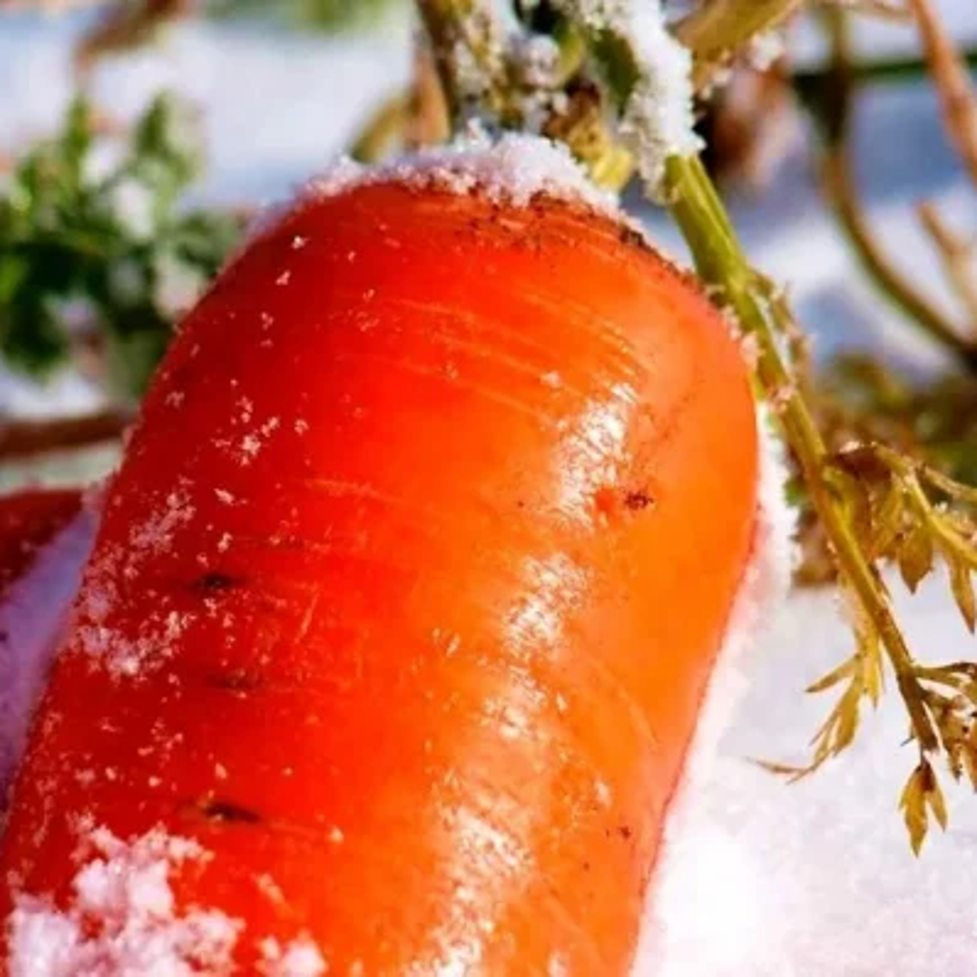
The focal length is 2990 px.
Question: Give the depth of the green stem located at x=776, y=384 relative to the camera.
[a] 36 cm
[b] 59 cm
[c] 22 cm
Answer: c

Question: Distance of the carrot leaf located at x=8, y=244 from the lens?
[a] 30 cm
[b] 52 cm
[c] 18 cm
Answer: a

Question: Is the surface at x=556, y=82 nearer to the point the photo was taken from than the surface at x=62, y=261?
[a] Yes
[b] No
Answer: a

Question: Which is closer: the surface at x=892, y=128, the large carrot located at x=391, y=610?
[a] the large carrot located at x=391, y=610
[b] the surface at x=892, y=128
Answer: a

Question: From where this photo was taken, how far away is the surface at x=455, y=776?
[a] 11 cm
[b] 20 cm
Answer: b

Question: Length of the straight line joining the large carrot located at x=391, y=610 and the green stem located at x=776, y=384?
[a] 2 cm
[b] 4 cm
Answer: b

